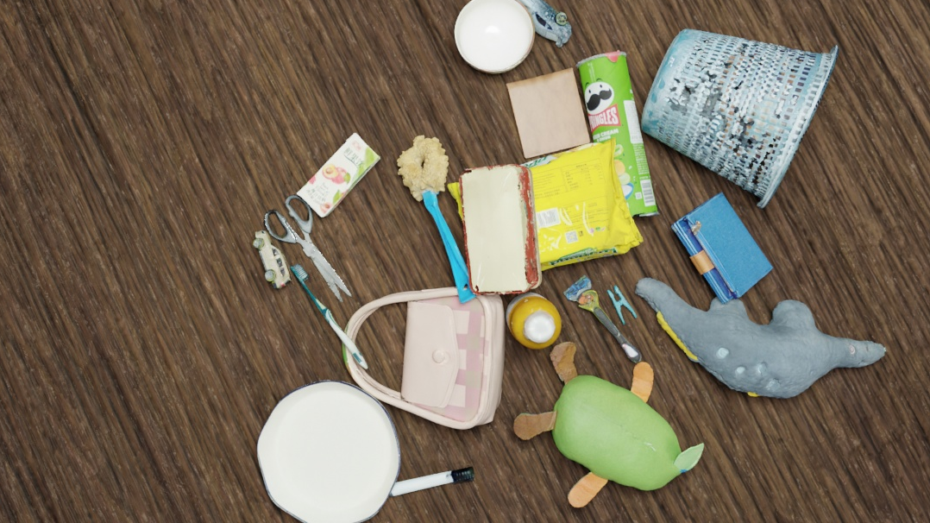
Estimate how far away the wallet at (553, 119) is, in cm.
115.8
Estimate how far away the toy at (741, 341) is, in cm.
109.7
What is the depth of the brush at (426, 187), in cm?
110.9
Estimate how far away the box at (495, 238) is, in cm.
104.1
